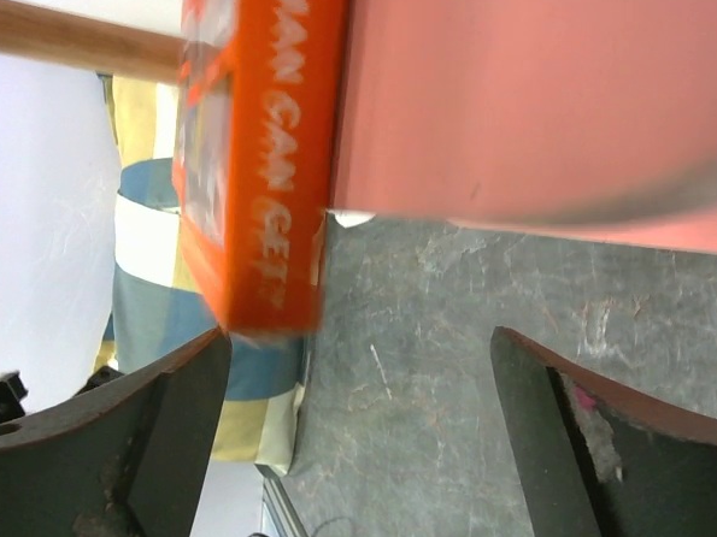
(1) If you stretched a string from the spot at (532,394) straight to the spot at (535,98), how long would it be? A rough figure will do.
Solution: 82 mm
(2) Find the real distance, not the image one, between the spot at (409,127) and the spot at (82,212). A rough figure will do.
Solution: 829 mm
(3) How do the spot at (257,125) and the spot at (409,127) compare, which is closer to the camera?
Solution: the spot at (409,127)
